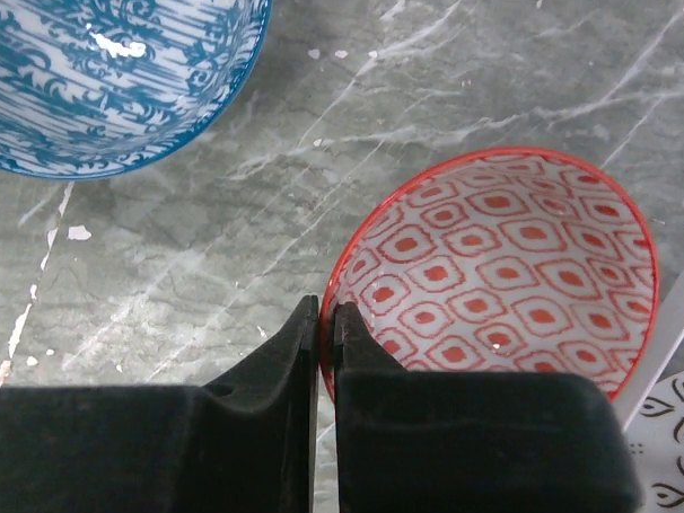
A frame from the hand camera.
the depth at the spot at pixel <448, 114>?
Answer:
18.9 cm
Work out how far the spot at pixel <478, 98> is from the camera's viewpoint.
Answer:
18.9 cm
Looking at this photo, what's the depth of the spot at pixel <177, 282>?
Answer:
19.0 cm
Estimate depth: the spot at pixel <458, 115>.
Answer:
18.9 cm
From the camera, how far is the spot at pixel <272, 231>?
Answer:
19.0 cm
